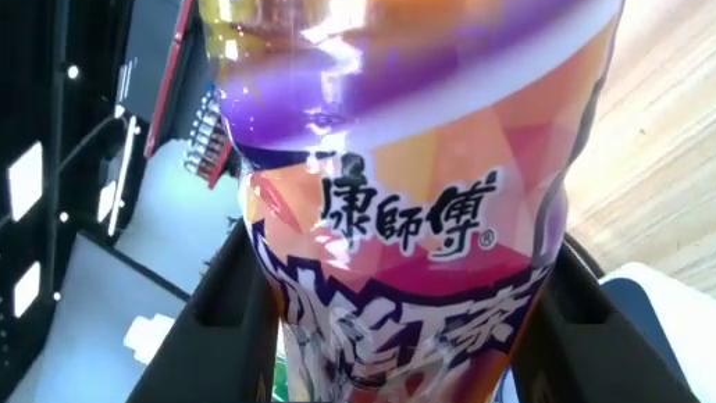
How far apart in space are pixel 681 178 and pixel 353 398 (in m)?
0.251

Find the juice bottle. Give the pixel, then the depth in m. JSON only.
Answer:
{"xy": [412, 207], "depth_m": 0.063}

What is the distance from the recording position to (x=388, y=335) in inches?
2.95

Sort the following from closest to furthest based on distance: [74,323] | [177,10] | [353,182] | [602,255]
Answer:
[353,182] → [602,255] → [74,323] → [177,10]

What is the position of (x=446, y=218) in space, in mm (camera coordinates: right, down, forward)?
(12, 2, 64)

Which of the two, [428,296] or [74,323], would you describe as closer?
[428,296]

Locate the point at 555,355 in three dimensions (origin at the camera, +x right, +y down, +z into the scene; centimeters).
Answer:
(3.3, 2.6, 7.7)

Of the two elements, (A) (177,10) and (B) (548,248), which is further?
(A) (177,10)

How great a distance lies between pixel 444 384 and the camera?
0.086 metres

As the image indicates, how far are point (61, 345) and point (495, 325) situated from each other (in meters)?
0.896

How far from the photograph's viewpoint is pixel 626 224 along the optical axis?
274mm

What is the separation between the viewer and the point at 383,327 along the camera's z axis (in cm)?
7.4

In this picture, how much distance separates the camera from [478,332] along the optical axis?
0.078m

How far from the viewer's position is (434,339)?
0.252ft

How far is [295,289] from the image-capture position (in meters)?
0.076

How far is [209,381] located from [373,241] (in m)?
0.034

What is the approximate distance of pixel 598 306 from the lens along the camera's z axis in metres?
0.084

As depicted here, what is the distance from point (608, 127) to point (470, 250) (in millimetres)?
312
